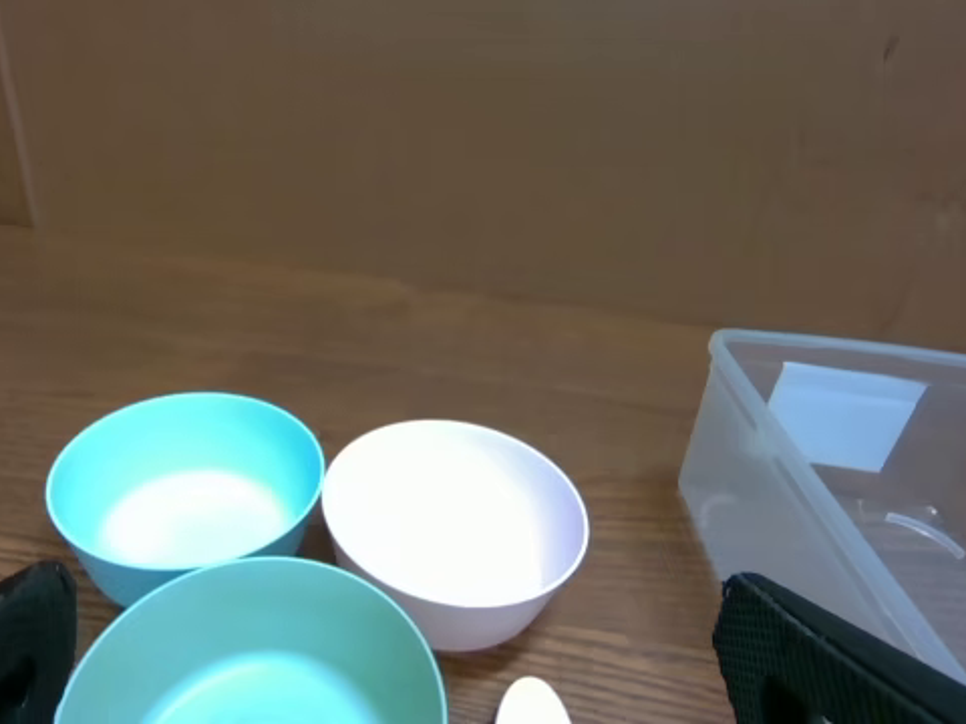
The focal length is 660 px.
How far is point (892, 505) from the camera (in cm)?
38.9
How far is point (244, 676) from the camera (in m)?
0.253
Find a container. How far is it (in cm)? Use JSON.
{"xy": [455, 519], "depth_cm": 34.2}
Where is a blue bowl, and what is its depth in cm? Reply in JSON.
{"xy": [188, 475], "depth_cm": 35.0}
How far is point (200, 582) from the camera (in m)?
0.243
